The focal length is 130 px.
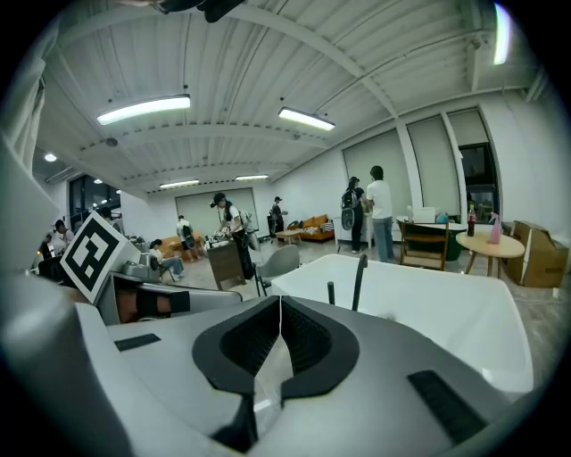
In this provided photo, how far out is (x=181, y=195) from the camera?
4.423 metres

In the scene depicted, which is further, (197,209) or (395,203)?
(197,209)

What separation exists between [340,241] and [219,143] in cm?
385.2

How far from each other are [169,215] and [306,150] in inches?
215.55

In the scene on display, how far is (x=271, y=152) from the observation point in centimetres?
359.0

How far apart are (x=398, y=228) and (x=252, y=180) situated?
17.642 ft

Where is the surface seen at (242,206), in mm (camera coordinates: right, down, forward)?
(-1740, -993, 5421)

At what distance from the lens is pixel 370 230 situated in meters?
2.716

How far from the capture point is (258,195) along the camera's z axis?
5683 mm

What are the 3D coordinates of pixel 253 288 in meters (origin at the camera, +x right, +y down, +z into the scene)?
(-0.480, 0.916, 2.015)

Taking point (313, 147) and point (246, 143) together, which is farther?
point (313, 147)

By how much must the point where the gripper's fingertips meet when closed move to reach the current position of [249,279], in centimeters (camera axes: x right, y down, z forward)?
(-62.2, 83.4, 221.8)

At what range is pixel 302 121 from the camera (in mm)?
1907

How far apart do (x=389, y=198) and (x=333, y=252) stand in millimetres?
1681

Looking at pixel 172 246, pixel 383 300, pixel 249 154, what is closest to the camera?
pixel 383 300

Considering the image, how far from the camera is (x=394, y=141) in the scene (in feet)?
7.131

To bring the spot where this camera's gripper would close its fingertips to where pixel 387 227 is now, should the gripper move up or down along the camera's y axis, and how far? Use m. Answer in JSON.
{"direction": "up", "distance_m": 0.107}

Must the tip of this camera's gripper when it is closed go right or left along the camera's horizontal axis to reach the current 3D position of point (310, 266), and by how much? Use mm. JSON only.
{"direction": "right", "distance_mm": 245}

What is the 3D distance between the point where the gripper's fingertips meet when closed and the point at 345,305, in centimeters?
136.1

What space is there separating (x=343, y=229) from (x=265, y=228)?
3497 mm

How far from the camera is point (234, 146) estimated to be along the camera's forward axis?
2872 mm

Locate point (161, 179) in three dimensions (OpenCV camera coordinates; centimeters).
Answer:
(-354.8, -147.6, 300.5)

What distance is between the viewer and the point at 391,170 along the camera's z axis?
8.050 feet

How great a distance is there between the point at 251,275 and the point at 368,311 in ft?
6.262

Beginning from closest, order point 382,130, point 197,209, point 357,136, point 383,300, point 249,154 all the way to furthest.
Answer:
point 383,300, point 382,130, point 357,136, point 249,154, point 197,209

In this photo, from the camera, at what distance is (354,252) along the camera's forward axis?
2669 mm
